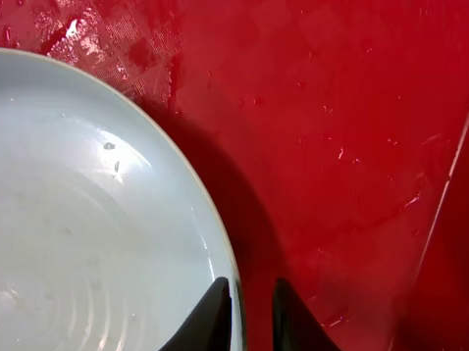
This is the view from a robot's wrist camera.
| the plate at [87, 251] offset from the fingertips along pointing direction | 2.7 centimeters |
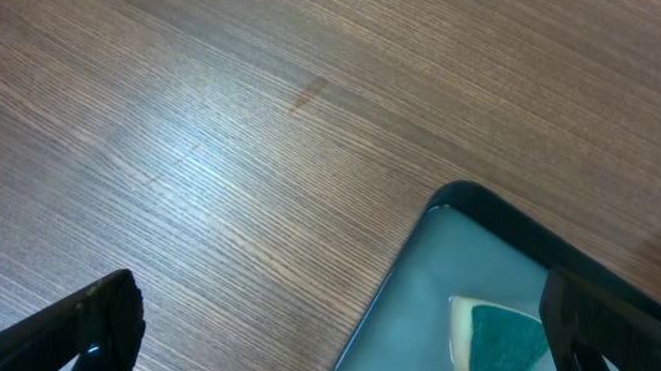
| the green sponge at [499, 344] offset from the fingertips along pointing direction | 8.3 centimeters |
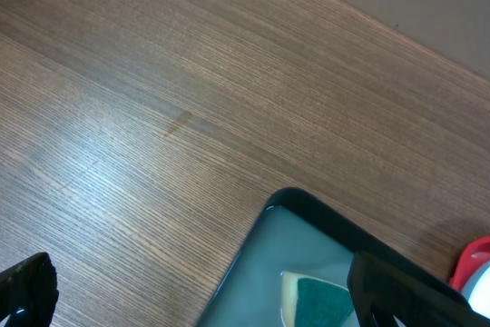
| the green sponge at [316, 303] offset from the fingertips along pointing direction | 8.5 centimeters |
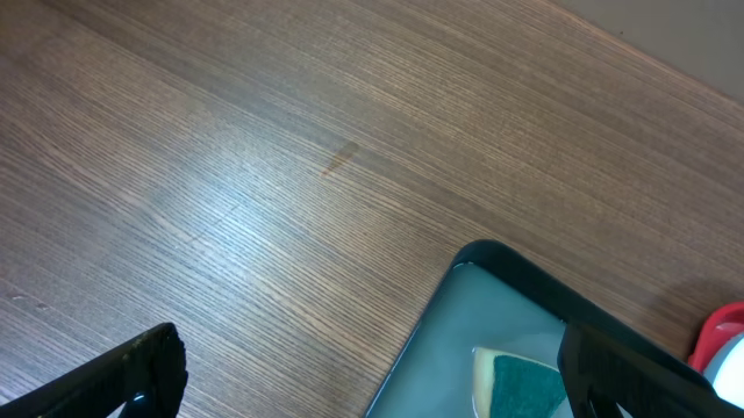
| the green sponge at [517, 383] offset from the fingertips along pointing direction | 8.6 centimeters |
